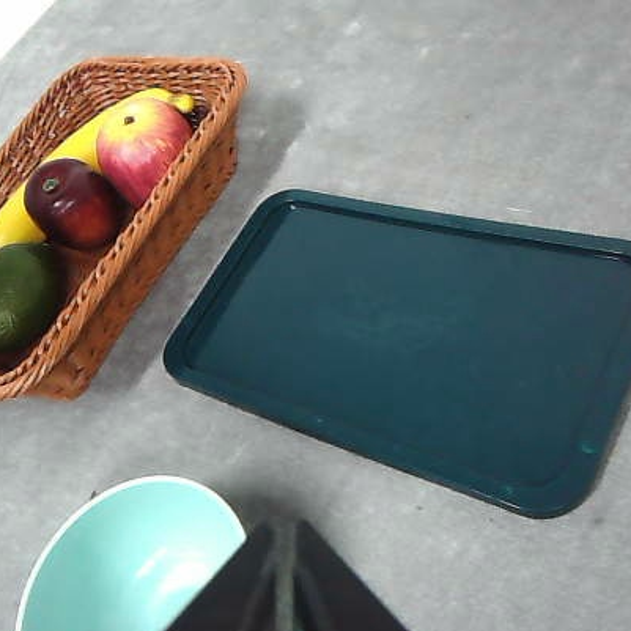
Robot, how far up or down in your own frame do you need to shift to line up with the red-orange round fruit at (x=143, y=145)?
4.3 cm up
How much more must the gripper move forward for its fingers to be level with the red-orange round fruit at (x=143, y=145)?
40.2 cm
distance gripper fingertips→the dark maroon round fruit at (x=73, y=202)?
42.3 cm
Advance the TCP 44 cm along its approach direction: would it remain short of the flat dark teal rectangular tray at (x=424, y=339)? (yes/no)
No
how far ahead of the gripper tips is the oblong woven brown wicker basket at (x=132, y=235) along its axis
34.1 cm
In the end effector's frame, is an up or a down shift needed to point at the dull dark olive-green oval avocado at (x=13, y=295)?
Down
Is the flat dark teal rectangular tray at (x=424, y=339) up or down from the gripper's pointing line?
Down
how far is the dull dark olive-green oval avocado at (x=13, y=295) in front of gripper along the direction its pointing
35.5 cm
